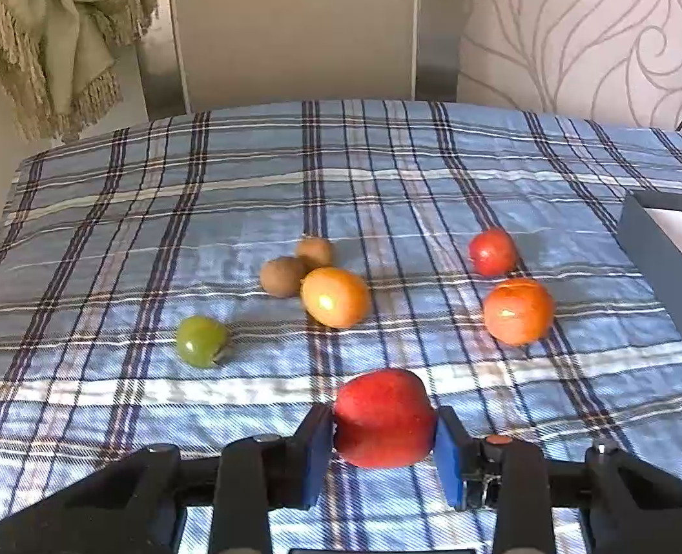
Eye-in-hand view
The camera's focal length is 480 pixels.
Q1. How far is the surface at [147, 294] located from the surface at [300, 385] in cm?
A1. Approximately 12.8 centimeters.

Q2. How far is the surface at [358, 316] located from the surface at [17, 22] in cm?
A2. Approximately 41.0 centimeters.

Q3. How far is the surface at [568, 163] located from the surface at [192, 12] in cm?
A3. Approximately 45.5 centimeters.

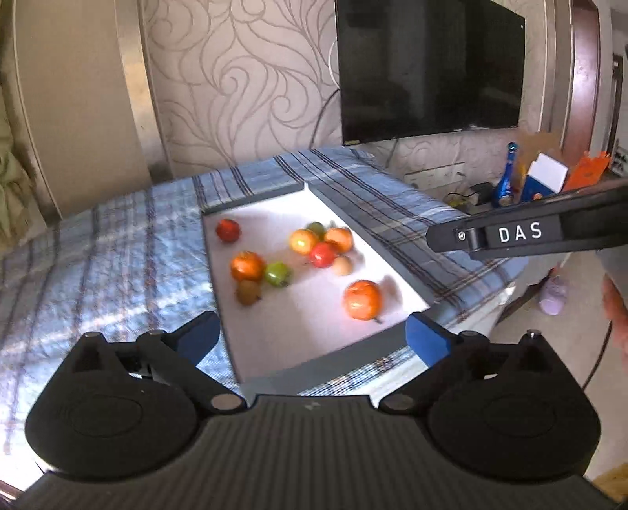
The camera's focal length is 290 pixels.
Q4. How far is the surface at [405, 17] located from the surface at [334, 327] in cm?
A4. Approximately 81.2 centimeters.

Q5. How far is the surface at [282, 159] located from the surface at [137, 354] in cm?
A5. Approximately 60.3 centimeters.

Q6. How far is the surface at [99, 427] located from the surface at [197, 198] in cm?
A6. Approximately 54.4 centimeters.

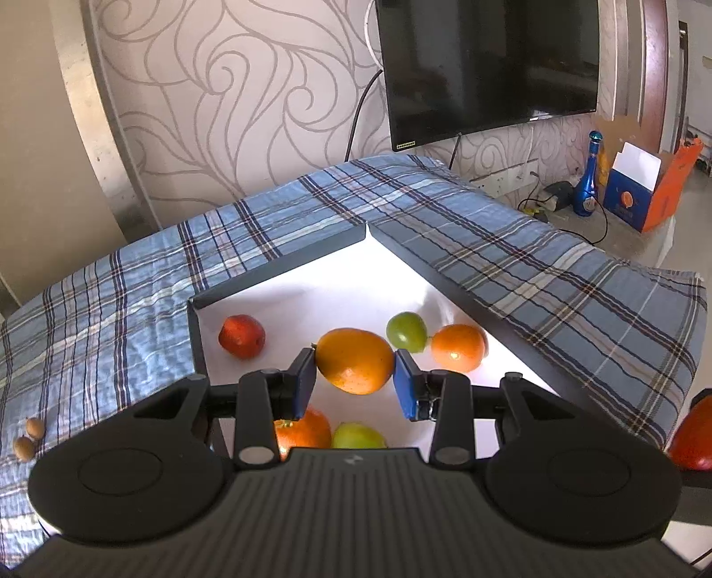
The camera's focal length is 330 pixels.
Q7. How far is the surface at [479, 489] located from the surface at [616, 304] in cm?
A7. Approximately 26.1 centimeters.

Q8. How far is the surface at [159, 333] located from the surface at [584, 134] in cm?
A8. Approximately 150.6 centimeters.

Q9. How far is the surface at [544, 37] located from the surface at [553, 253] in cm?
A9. Approximately 75.0 centimeters.

